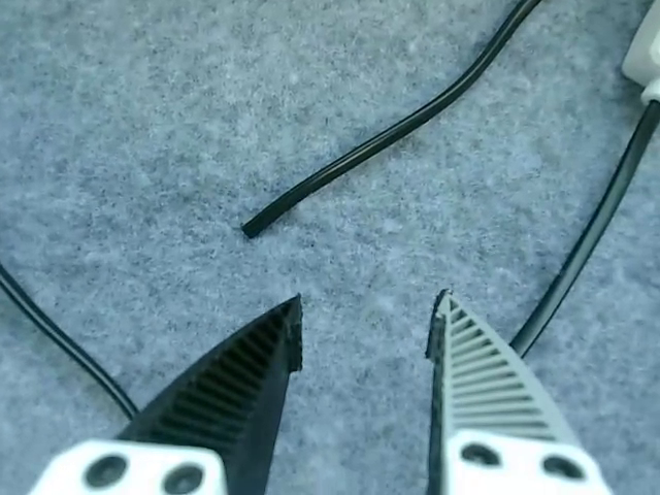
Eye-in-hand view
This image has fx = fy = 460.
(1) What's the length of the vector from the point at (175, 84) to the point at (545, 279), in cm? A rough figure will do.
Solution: I'd say 13cm.
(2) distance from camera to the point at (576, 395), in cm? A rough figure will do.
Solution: The camera is 14cm from the point at (576, 395).
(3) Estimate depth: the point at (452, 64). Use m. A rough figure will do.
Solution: About 0.15m.
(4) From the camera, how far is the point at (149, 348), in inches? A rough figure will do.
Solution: The camera is 6in from the point at (149, 348).
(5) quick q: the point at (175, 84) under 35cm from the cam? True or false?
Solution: true
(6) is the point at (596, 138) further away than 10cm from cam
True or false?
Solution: true
